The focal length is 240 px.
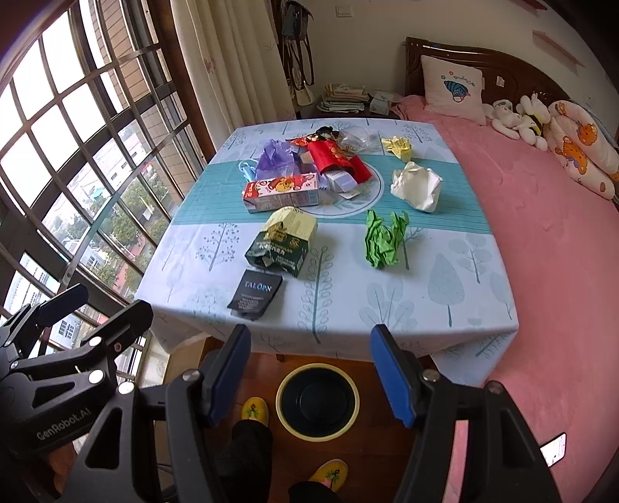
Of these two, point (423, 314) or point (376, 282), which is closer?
point (423, 314)

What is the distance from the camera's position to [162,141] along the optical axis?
0.64 metres

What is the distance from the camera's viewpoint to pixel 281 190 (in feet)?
1.30

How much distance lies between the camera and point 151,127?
0.58 meters

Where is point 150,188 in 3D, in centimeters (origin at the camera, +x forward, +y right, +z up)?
(64.4, -54.7, 26.7)

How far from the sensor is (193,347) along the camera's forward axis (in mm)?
818

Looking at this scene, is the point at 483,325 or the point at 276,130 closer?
the point at 483,325

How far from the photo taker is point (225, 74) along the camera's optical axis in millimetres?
576

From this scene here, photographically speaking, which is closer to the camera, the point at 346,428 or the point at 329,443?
the point at 346,428

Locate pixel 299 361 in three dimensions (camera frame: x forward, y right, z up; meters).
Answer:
(0.910, -0.046, -0.390)

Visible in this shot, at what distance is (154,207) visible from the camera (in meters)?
0.69

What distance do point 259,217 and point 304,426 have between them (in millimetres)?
670

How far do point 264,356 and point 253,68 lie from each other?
1181mm

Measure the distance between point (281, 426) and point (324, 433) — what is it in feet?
0.84

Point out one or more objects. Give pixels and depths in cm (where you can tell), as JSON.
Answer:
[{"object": "dark green box", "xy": [282, 241], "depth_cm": 33.2}, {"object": "black TALOPN packet", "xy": [257, 293], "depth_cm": 32.4}, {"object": "phone", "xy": [553, 449]}, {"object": "yellow-rimmed dark bin", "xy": [317, 402], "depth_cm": 78.0}]

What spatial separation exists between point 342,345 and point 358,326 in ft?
0.20

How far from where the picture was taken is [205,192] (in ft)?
1.65

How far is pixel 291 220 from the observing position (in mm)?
345
